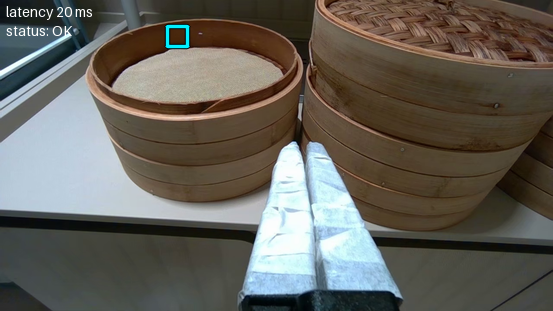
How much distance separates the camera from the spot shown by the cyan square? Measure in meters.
0.410 metres
